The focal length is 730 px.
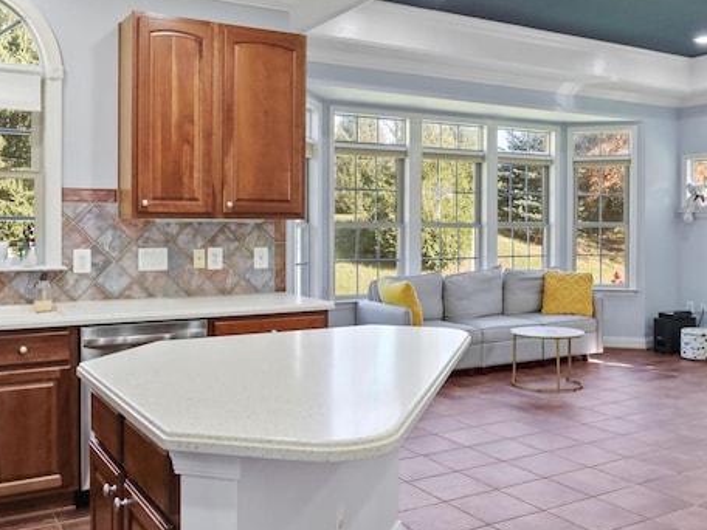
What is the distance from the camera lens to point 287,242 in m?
4.82

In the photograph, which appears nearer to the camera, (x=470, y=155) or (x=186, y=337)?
(x=186, y=337)

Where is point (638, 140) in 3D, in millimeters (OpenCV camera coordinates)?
(3031, -1331, 7664)

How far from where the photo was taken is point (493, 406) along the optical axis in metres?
5.31

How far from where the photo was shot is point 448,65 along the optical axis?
6.36 m

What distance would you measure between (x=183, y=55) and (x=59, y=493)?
2242 mm

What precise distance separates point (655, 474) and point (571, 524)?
887 mm

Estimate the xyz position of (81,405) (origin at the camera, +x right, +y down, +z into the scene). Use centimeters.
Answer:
(-126, 65, 342)

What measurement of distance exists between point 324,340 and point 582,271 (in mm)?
5798

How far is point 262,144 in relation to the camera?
4.05m

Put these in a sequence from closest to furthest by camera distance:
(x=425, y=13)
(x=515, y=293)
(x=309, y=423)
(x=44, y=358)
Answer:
1. (x=309, y=423)
2. (x=44, y=358)
3. (x=425, y=13)
4. (x=515, y=293)

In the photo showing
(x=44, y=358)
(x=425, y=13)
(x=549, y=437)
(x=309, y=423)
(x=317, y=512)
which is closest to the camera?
(x=309, y=423)

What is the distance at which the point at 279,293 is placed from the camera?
4.43m

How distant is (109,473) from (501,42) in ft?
17.6

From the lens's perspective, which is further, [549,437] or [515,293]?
[515,293]

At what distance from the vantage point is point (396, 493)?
2839 millimetres

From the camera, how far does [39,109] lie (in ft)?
12.4

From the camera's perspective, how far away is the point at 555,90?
23.5ft

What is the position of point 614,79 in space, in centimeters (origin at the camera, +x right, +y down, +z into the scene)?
(254, -180, 697)

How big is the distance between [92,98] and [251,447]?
304 cm

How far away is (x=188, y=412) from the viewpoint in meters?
1.64

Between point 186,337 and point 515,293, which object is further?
point 515,293

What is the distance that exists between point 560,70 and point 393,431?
5.89m
